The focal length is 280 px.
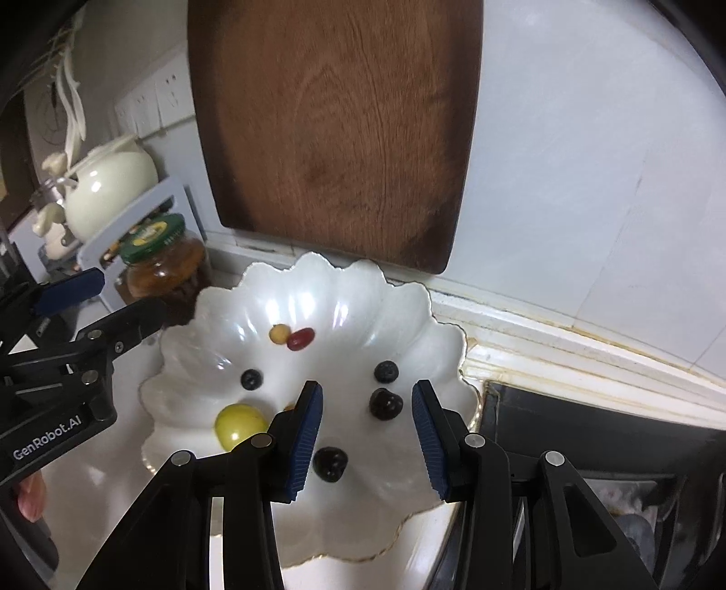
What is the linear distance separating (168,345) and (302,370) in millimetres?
143

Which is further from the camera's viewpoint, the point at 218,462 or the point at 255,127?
the point at 255,127

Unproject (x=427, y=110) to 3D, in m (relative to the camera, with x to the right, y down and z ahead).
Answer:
(0.039, -0.131, 0.145)

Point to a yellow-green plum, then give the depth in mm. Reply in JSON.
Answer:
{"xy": [239, 425], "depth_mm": 188}

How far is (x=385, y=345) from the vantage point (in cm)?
28.3

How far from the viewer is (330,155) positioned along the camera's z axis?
0.641ft

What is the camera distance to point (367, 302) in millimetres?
293

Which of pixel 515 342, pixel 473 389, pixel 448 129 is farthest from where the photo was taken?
pixel 515 342

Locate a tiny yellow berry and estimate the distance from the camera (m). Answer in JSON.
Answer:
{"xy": [278, 335], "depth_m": 0.288}

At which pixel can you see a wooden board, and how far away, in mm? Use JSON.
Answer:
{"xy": [336, 136], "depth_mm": 182}

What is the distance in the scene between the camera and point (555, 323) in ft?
0.84

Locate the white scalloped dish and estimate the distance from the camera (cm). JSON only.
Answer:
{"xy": [254, 291], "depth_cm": 28.8}

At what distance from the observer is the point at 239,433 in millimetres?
186

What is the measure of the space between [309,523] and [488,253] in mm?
276

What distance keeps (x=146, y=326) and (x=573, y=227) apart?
30.3cm

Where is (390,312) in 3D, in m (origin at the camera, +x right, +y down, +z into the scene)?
(0.024, 0.000, 0.282)

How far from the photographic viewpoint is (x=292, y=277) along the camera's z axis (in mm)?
297

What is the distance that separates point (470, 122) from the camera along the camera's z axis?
0.14m

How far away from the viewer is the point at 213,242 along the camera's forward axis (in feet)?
1.24

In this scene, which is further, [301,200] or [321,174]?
[301,200]

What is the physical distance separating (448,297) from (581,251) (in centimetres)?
15.0
